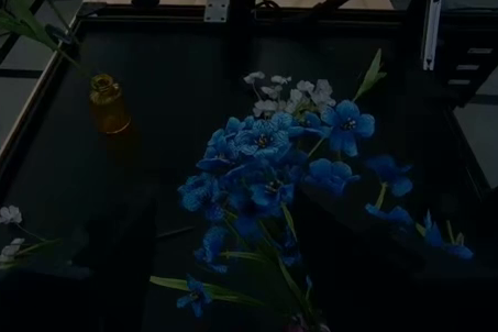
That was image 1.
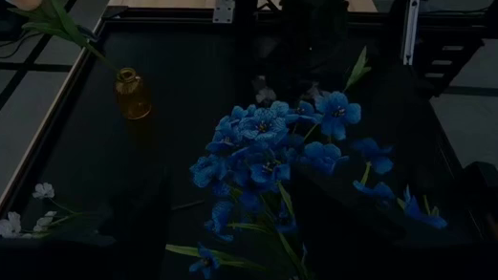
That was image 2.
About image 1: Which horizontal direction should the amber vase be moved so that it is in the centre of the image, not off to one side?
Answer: right
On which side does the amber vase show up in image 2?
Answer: left
